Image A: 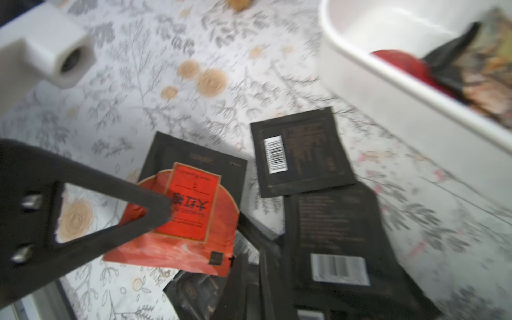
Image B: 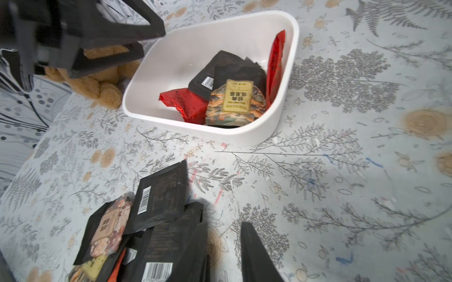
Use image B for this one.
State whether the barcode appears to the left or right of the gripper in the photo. left
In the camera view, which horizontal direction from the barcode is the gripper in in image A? left
